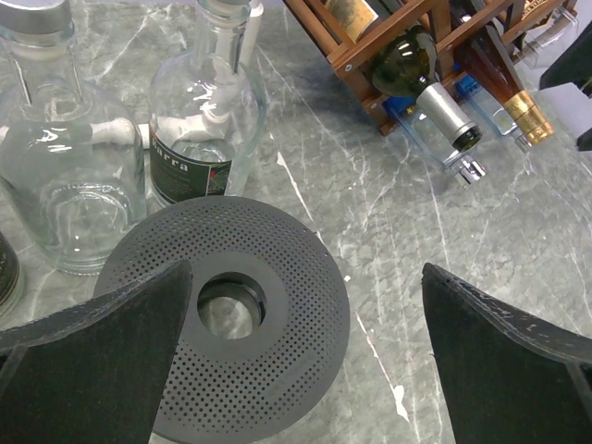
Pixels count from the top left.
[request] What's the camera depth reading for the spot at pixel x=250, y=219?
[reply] 36.0 centimetres.
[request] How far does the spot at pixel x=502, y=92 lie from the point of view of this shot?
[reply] 46.7 centimetres.
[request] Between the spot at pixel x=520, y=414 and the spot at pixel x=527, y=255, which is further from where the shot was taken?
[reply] The spot at pixel x=527, y=255.
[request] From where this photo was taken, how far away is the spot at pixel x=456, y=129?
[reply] 36.5 centimetres.
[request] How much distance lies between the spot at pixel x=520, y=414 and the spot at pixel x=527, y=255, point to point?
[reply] 53.7 centimetres.
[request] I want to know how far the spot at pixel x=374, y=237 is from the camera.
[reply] 47.2 centimetres.
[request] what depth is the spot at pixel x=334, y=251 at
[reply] 44.8 centimetres.
